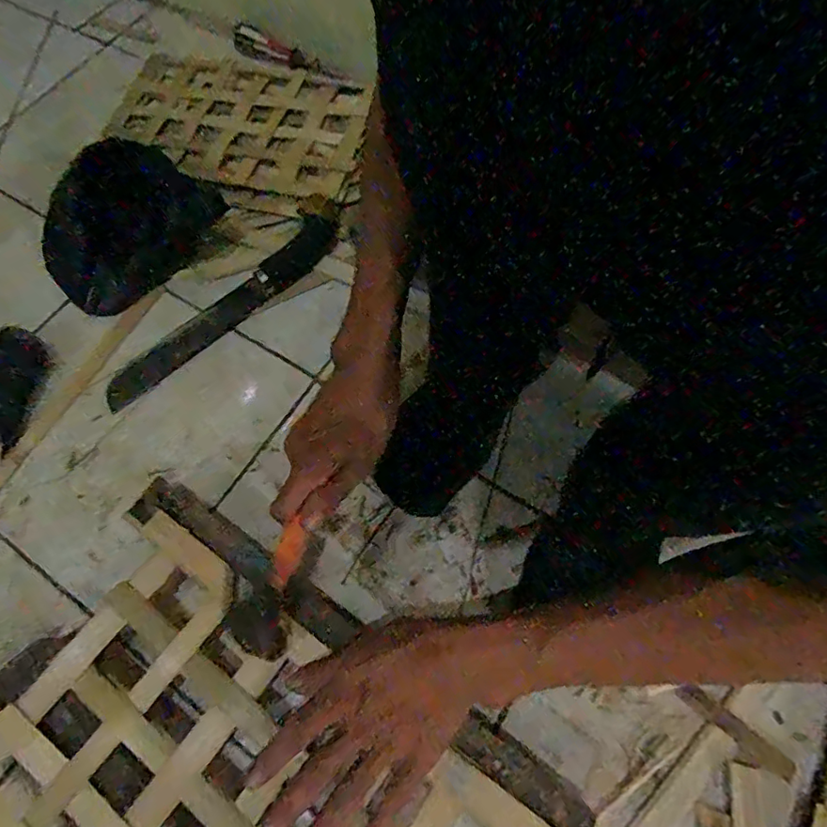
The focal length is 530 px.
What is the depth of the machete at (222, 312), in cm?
57.4
